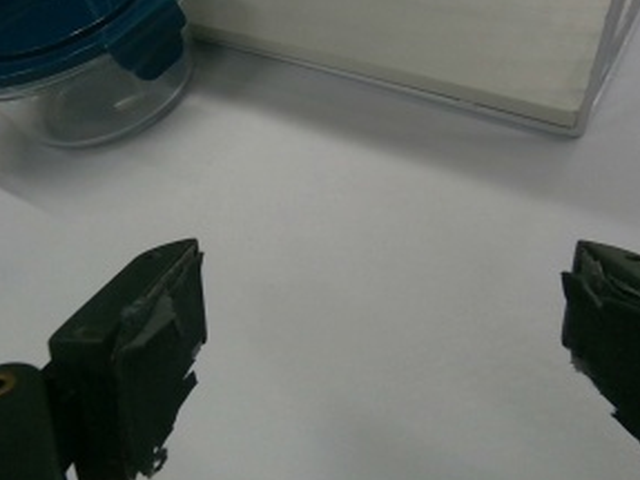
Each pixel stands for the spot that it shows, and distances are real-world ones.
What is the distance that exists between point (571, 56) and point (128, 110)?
0.842 ft

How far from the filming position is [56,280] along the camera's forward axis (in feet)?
0.83

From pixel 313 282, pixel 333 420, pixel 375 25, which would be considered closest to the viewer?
pixel 333 420

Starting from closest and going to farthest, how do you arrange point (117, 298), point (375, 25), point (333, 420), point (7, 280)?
point (117, 298) < point (333, 420) < point (7, 280) < point (375, 25)

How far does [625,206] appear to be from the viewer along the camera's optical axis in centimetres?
20.7

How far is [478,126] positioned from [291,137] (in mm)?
103

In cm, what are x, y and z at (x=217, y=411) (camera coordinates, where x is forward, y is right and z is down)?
(19.5, -4.1, 6.8)

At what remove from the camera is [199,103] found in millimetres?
315

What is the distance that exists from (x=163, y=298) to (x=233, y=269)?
155 mm

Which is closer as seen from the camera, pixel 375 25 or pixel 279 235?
pixel 279 235

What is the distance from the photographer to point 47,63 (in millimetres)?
246

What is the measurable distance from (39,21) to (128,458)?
28.1 cm

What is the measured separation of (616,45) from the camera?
25.0cm

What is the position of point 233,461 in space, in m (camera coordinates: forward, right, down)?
(0.183, -0.032, 0.083)

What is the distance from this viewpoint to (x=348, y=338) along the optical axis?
201mm

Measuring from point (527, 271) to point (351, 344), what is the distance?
0.08 meters

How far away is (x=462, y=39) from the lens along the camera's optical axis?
0.27 m

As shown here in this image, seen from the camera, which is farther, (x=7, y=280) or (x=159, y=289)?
(x=7, y=280)

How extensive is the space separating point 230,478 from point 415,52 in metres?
0.23

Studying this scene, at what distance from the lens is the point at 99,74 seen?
10.65 inches

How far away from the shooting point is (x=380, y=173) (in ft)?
0.82

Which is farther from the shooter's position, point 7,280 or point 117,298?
point 7,280

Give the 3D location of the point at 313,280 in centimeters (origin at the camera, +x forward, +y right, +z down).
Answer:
(22.1, -0.3, 1.8)
